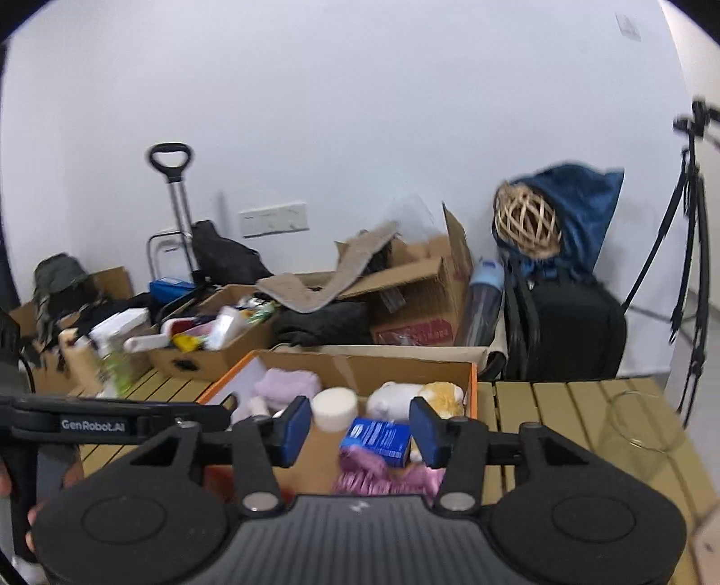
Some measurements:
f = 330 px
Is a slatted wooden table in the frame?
yes

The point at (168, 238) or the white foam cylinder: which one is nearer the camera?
It's the white foam cylinder.

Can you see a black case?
yes

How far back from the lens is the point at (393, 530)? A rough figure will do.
Looks like 0.05 meters.

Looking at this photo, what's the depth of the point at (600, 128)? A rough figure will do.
0.68 meters from the camera.

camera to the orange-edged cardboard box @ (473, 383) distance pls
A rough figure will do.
Its depth is about 0.36 meters.

